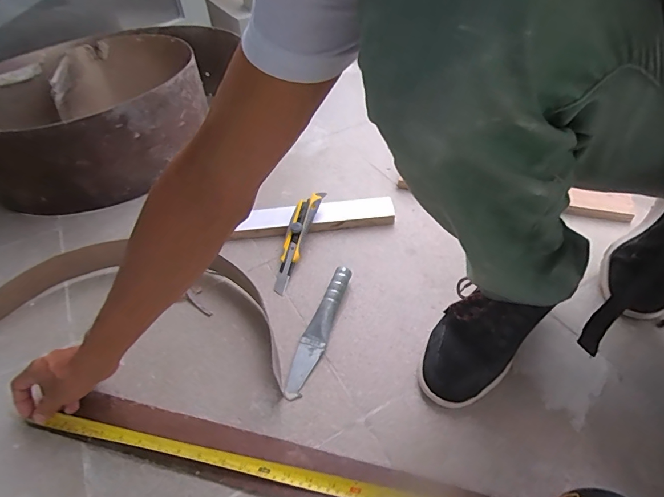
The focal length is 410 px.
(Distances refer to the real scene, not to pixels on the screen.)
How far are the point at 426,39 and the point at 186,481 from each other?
0.483 metres

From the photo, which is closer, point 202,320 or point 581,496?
point 581,496

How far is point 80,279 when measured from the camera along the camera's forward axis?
669 millimetres

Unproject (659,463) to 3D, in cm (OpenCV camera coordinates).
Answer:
(34.2, 22.5, 42.6)

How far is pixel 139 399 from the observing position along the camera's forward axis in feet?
1.692

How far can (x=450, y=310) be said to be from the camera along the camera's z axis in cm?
53.7

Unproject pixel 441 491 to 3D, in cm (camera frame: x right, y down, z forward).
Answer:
(11.3, 25.0, 42.0)

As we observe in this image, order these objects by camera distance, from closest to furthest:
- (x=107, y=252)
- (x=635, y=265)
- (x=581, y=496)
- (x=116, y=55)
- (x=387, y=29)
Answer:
1. (x=387, y=29)
2. (x=581, y=496)
3. (x=635, y=265)
4. (x=107, y=252)
5. (x=116, y=55)

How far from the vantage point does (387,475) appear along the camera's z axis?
43.4 cm

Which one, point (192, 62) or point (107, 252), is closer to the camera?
point (107, 252)

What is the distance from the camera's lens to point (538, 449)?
1.459ft

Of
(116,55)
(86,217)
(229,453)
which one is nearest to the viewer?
(229,453)

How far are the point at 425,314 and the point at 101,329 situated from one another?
0.404 meters

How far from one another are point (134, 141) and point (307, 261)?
0.416 meters

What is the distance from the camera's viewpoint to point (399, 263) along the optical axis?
0.655m

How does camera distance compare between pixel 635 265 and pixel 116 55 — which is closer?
pixel 635 265

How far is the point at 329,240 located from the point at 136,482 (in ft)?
1.399

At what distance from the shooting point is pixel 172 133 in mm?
832

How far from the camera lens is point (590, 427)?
0.457m

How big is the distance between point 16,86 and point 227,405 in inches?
37.57

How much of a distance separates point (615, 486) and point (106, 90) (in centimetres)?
126.1

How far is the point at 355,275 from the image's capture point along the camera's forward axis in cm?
63.6

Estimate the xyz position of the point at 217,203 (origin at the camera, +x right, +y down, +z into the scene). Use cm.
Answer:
(-9.3, -3.6, 33.0)
